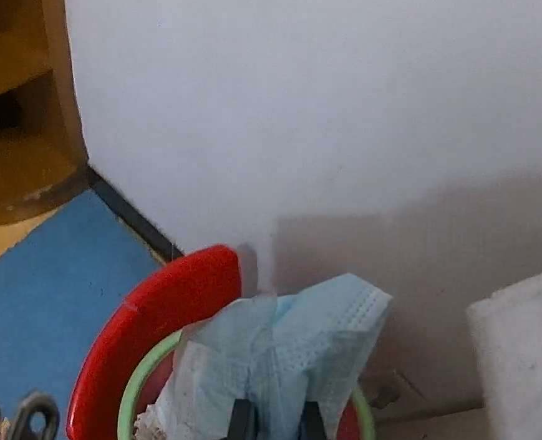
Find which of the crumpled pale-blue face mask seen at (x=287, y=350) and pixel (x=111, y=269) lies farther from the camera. Pixel (x=111, y=269)
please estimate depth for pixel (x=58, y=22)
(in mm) ~515mm
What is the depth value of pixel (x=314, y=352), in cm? ~11.6cm
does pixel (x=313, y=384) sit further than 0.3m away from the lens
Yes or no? No
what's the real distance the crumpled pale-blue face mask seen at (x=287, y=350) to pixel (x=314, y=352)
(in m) ~0.009m
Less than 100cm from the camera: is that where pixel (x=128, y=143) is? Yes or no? Yes
